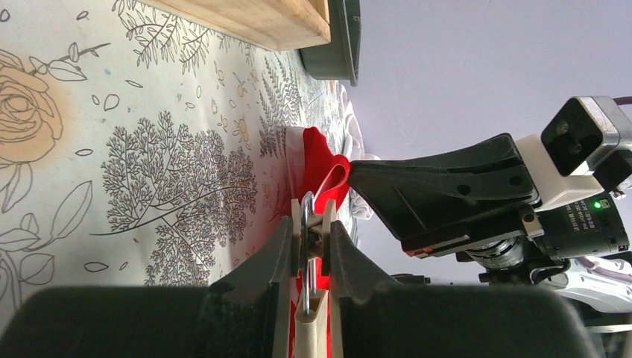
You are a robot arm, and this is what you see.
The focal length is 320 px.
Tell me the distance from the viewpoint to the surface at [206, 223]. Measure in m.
0.169
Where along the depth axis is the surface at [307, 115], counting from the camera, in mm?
412
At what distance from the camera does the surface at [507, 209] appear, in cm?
21.8
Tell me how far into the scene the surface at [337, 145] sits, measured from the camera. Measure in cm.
65.4
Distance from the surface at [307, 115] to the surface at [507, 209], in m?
0.263
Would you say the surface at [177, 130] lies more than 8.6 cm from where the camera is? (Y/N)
Y
